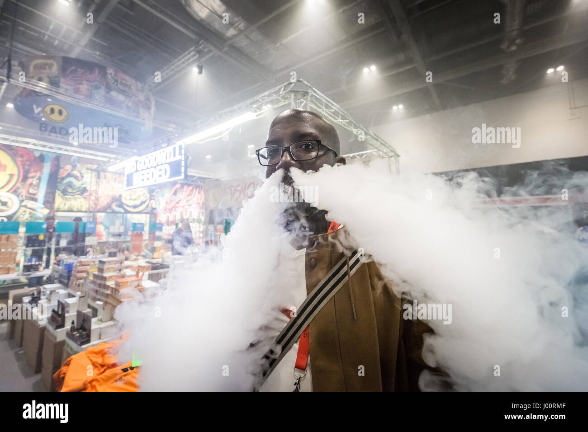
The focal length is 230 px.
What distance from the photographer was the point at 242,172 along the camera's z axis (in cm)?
1338

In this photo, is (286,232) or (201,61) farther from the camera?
(201,61)

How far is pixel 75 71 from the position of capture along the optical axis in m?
4.74

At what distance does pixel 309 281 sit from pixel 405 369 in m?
0.54

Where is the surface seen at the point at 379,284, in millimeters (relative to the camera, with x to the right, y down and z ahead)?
(390, 314, 1030)

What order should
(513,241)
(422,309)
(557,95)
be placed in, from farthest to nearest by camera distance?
(557,95) → (513,241) → (422,309)

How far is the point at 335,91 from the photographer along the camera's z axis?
6.81 m

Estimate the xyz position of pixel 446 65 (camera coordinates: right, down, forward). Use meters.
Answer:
(3.70, -3.66, 5.49)

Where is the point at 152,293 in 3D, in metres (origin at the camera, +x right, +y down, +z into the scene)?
(-1.38, 0.75, 2.20)

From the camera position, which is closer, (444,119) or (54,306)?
(54,306)

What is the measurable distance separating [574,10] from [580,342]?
6246mm

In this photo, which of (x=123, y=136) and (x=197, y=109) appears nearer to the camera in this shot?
(x=123, y=136)

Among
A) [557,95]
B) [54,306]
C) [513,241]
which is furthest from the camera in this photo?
[557,95]

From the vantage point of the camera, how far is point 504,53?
4.91 meters

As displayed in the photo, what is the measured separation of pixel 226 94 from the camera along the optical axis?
300 inches

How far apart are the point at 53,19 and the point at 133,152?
16.3 feet

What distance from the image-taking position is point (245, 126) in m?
9.19

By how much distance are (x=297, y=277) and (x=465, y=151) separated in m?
7.14

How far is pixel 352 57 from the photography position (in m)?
5.57

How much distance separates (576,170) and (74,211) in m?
18.2

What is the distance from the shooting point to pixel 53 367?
125 inches

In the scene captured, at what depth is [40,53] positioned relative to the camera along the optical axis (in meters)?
6.18

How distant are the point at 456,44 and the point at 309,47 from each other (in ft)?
10.6
